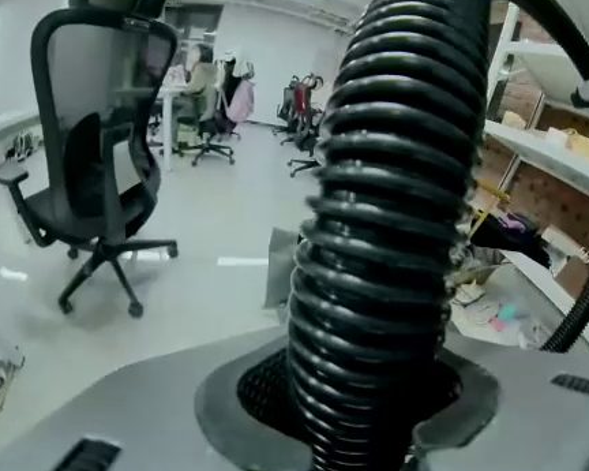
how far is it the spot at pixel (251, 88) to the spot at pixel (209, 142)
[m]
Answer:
0.79 m.
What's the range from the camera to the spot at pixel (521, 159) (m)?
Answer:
0.76 m.
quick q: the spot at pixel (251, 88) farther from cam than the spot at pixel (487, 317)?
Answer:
Yes.
